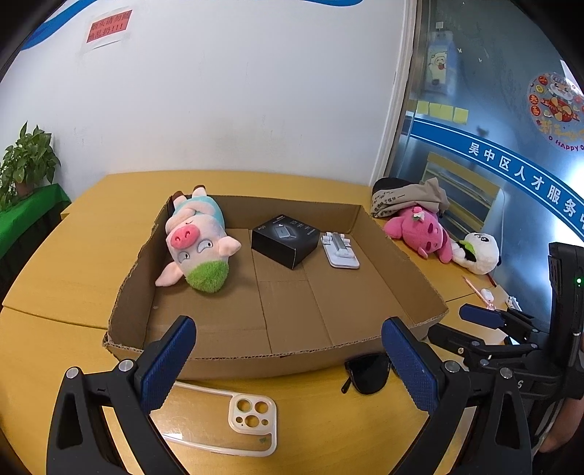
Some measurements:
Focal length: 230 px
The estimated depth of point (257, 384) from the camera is 231 mm.
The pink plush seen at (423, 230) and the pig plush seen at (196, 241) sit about 548 mm from each other.
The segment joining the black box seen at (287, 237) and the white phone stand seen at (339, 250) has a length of 117 mm.
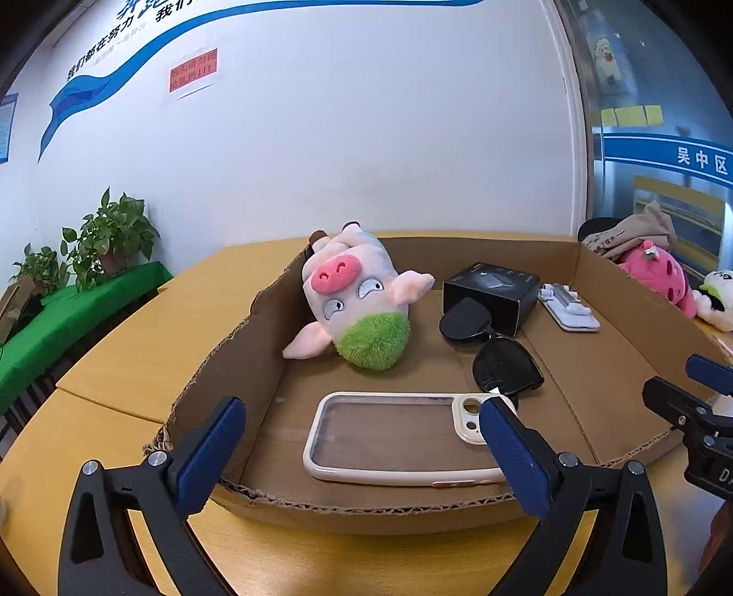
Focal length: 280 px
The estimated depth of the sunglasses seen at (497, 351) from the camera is 232 mm.
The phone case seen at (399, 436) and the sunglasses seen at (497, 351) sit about 118 mm from each other.
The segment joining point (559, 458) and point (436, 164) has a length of 907 mm.
